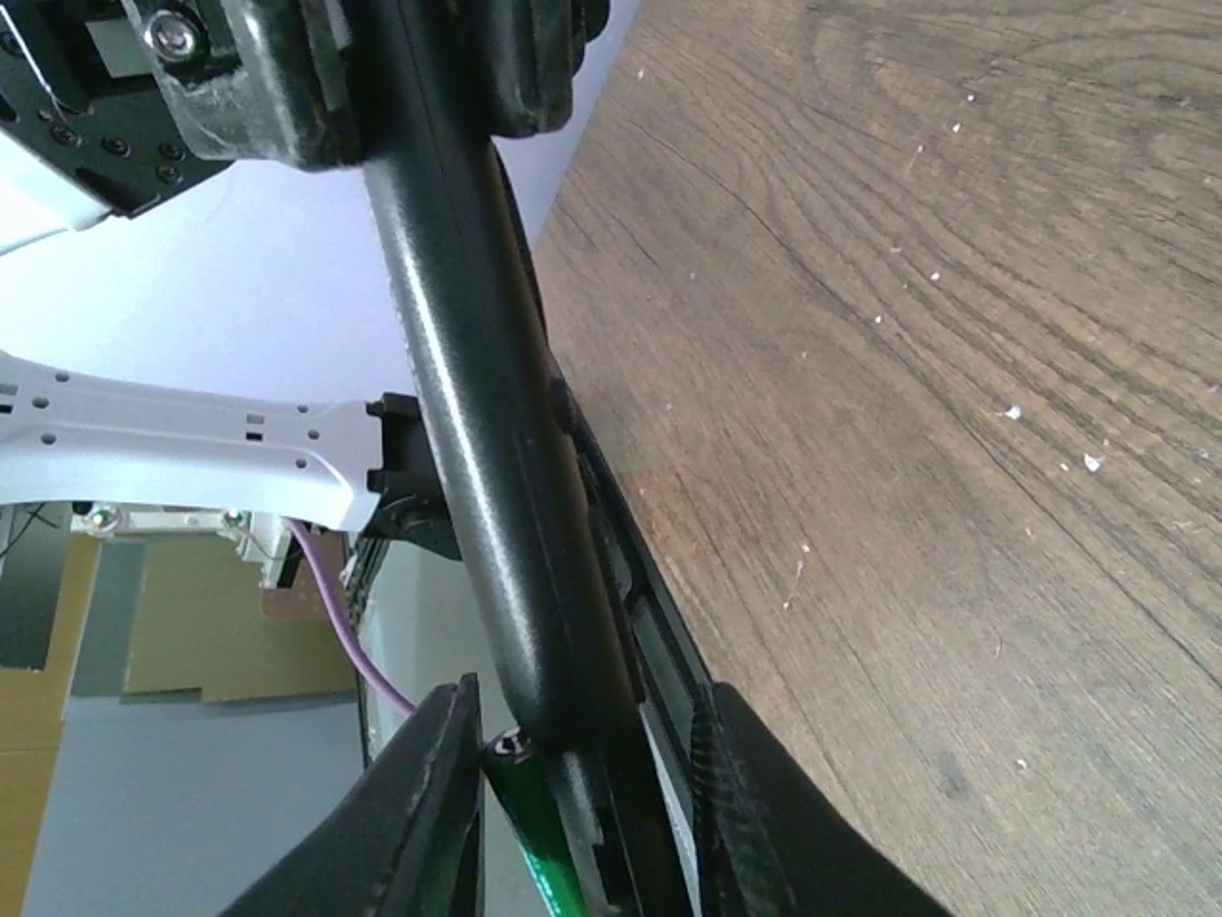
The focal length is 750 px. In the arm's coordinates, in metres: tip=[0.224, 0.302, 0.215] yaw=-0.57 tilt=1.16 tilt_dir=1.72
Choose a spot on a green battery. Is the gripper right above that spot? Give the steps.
Green battery: pixel (510, 763)
Spot straight below the gripper: (619, 727)
Error right in the image ≈ 0.012 m, ignoring height (the point only appears left of the landing spot because of the viewpoint)
Error up in the image ≈ -0.003 m
Image right, in the arm's axes = (cos(yaw), sin(yaw)) = (cos(-0.57), sin(-0.57)) = (0.842, -0.540)
Image up, in the arm's axes = (-sin(yaw), cos(yaw)) = (0.540, 0.842)
Move = error right × image right + error up × image up = 0.012 × (0.842, -0.540) + (-0.003) × (0.540, 0.842) = (0.008, -0.009) m
New position = tip + move = (0.224, 0.302) + (0.008, -0.009) = (0.232, 0.293) m
Distance to move = √(0.008² + (-0.009)²) = 0.012 m
Lined up (within 0.02 m)? 0.012 < 0.02, so yes
